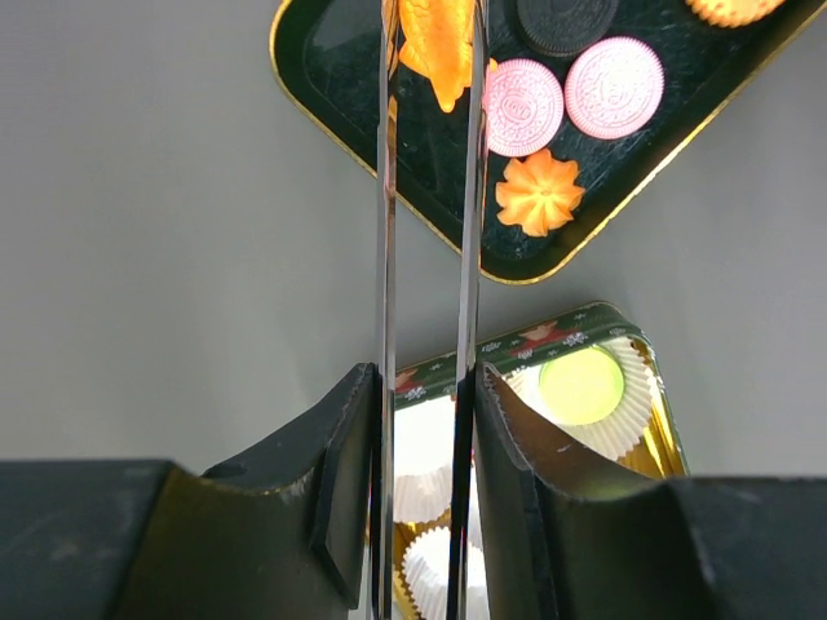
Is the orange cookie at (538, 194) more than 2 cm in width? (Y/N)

Y.

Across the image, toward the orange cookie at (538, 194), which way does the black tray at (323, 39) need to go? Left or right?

Right.

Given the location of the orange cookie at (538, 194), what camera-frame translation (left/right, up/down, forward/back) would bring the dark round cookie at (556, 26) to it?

Left 0.4 cm, then down 7.2 cm, then forward 2.1 cm.

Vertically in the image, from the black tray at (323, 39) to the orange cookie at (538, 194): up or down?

Down.

